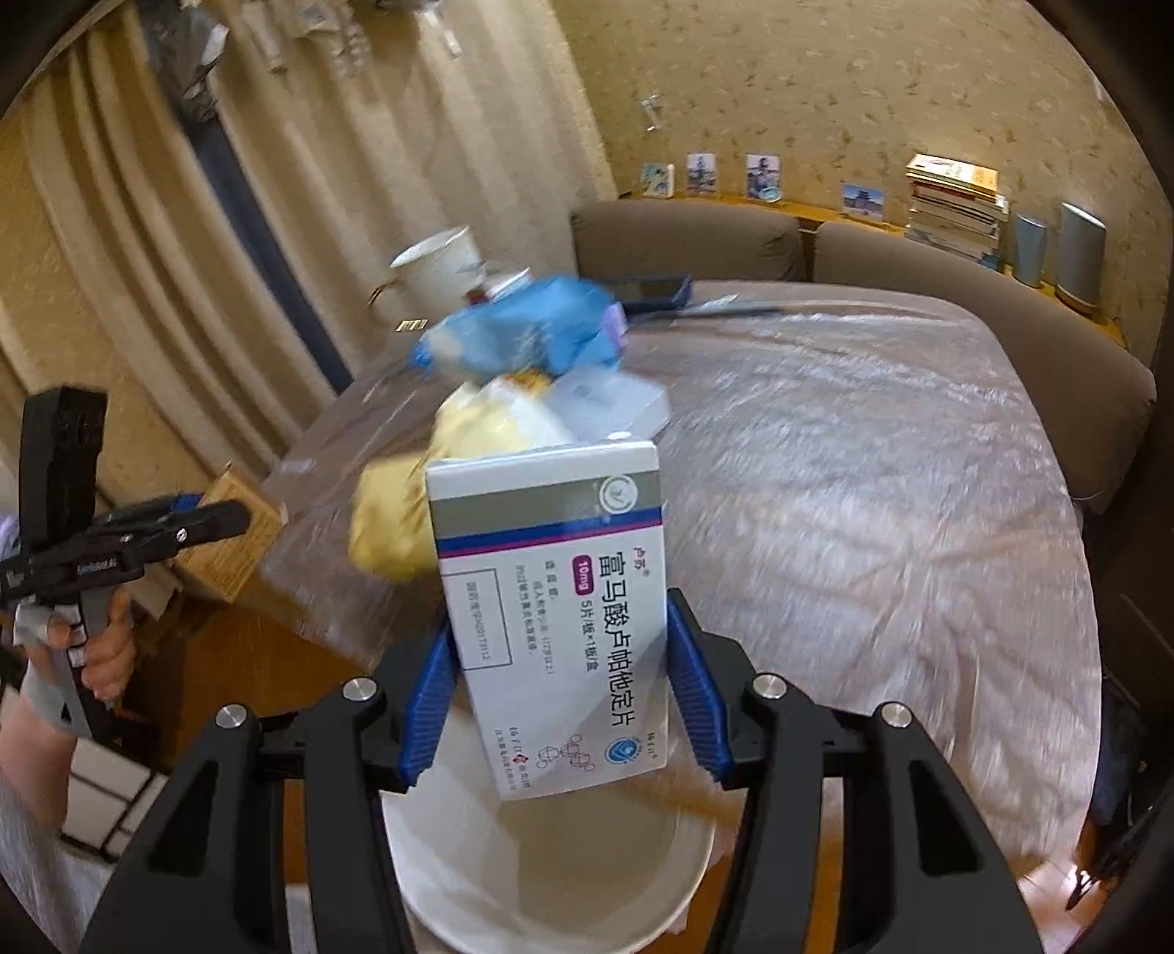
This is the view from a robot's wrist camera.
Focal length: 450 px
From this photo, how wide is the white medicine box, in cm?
About 5.0 cm
